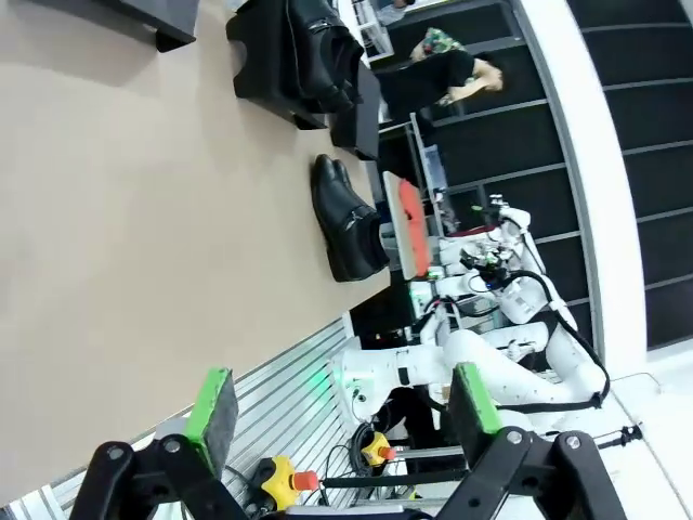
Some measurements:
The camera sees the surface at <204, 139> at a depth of 46.7cm.
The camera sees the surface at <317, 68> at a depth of 54.2cm.
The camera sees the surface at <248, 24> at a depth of 53.7cm.
